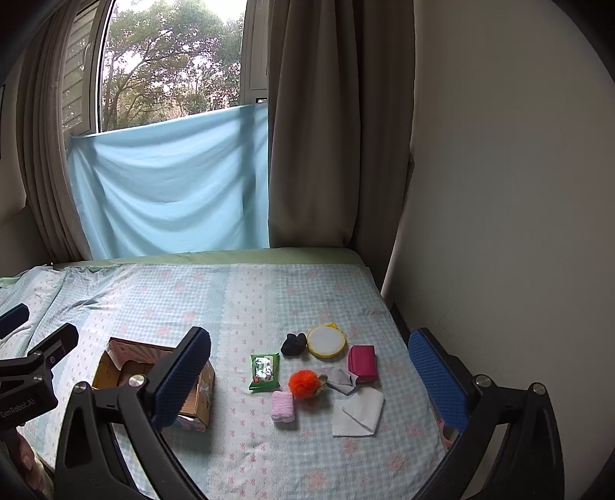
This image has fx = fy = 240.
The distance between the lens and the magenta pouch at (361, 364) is 21.6 inches.
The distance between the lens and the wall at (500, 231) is 17.4 inches.
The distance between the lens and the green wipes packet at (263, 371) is 21.2 inches.
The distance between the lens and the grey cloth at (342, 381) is 21.5 inches.
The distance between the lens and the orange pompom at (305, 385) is 19.0 inches.
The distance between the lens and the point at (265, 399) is 19.8 inches.
